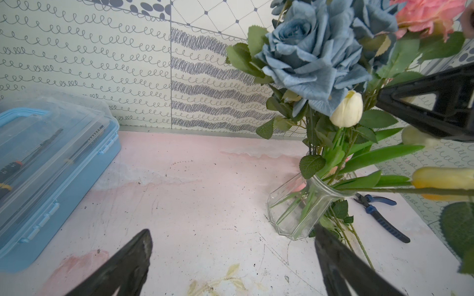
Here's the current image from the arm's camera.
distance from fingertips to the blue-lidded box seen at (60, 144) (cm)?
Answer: 36.6
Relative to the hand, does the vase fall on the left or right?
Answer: right
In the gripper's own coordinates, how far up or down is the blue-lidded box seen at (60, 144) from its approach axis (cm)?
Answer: down: 4.4
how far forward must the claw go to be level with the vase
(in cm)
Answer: 18.0
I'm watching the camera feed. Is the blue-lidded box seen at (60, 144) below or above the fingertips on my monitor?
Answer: above
